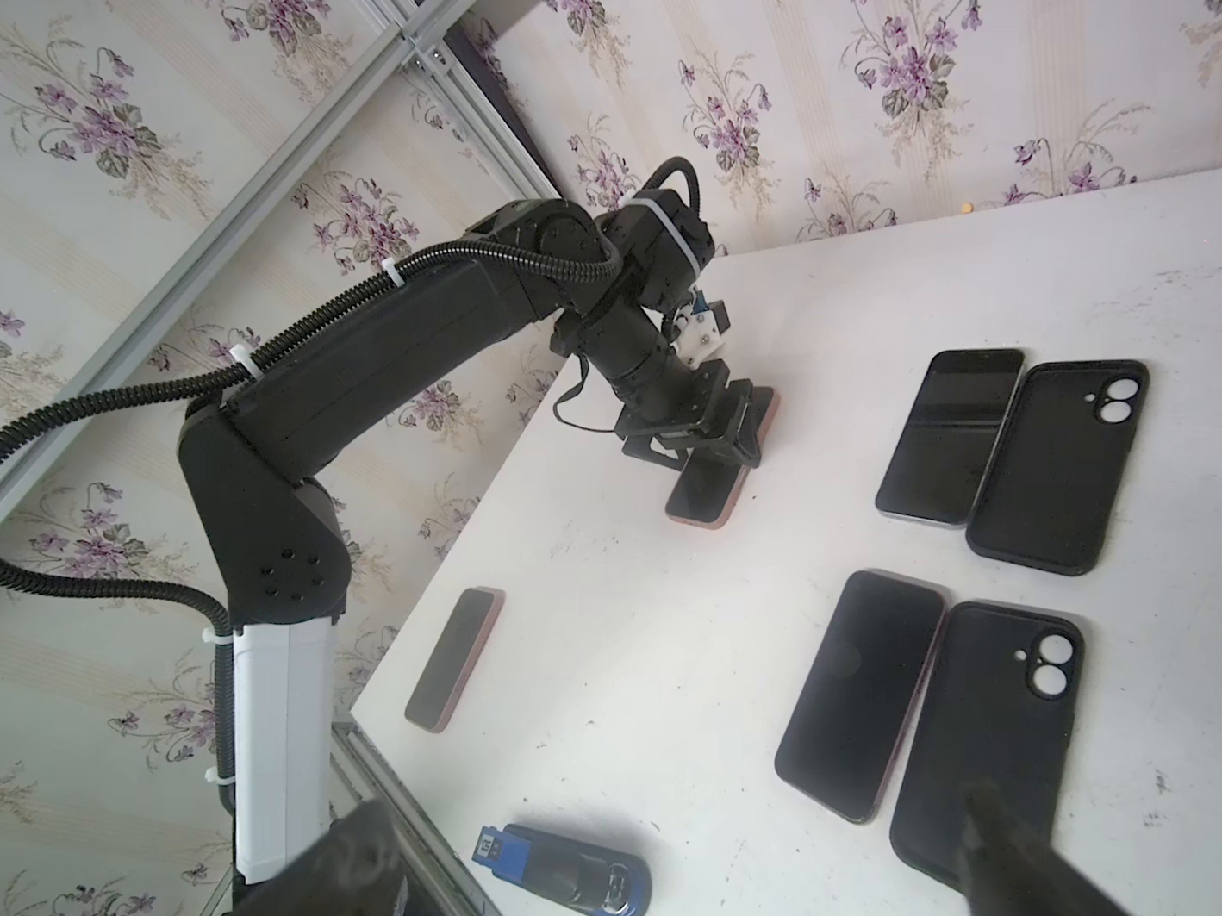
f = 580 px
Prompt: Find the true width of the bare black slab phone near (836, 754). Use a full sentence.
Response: A grasp on the bare black slab phone near (836, 754) requires a jaw opening of about 67 mm.

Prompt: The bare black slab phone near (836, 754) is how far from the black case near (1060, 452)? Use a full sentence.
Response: The bare black slab phone near (836, 754) lies at a distance from the black case near (1060, 452) of about 240 mm.

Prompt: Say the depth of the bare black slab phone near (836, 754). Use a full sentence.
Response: The camera is separated from the bare black slab phone near (836, 754) by 370 mm.

